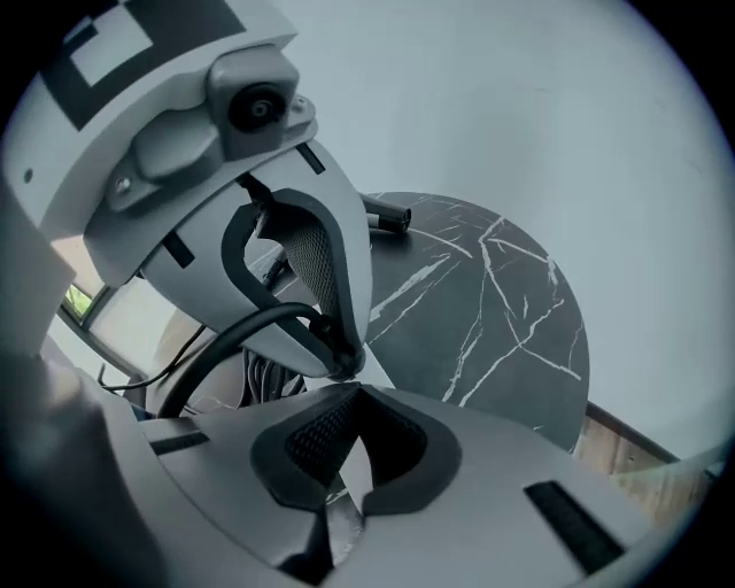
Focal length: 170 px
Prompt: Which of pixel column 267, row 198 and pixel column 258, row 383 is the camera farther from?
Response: Pixel column 258, row 383 sits farther back.

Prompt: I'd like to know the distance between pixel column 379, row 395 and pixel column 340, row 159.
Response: Best guess: 78.0 centimeters.

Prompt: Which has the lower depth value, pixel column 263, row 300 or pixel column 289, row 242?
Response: Pixel column 263, row 300 is closer.

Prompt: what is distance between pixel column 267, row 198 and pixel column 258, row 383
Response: Just about 15.5 centimeters.

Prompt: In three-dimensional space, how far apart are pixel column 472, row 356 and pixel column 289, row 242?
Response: Roughly 17.1 centimeters.

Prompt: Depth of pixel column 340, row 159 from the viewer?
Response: 57.2 centimeters or so.

